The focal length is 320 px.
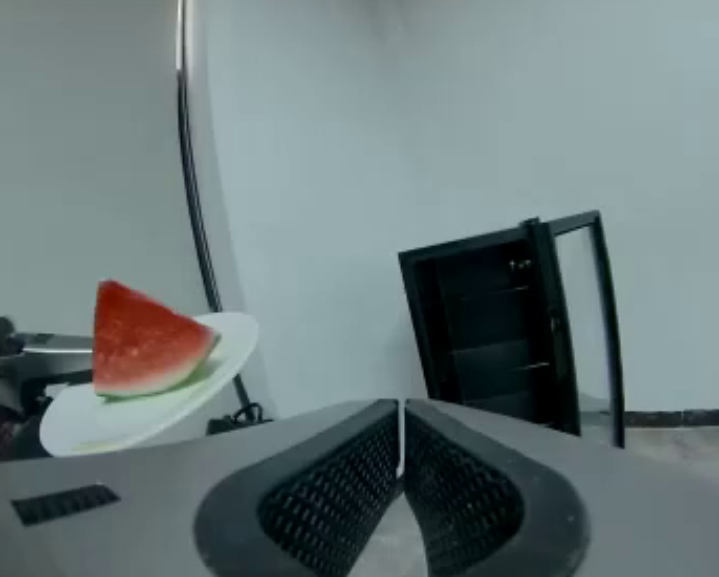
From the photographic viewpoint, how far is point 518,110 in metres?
1.132

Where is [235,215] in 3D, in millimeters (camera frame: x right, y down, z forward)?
(-384, -218, 937)

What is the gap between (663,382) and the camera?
0.987 m

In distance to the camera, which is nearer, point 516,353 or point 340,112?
point 516,353

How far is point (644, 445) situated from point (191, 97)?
2.280 metres

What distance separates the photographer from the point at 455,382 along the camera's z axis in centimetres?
105.4

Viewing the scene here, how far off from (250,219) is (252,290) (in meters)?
0.222

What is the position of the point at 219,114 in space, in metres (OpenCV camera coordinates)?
(-0.468, -0.544, 0.899)

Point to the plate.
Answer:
[118, 412]

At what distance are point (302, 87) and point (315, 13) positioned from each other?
0.481m

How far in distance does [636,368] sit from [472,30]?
5.728 feet

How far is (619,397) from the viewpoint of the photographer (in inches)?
34.70

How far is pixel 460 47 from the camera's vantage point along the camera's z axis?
1218 millimetres

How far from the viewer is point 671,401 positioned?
969 mm

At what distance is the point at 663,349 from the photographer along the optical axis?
3.160ft

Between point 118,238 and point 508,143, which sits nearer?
point 118,238

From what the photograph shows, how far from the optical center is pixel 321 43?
1193 millimetres
